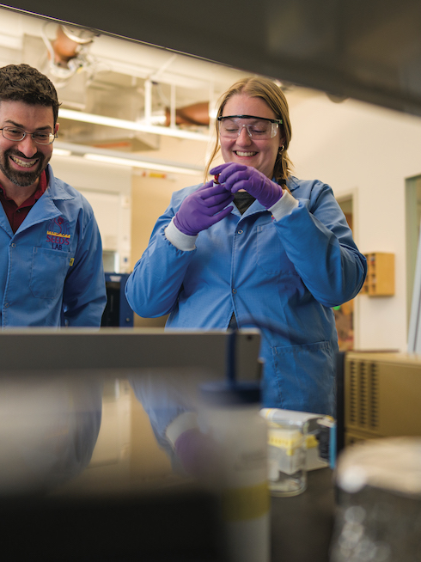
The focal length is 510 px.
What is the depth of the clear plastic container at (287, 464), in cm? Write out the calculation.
Edge pixels: (287, 426), (287, 496)
Real span ≈ 10.8 cm
Span in the image = 496 - 426 = 70 px
Distance = focal length * real span / span in the image = 510 * 10.8 / 70 = 78.7 cm
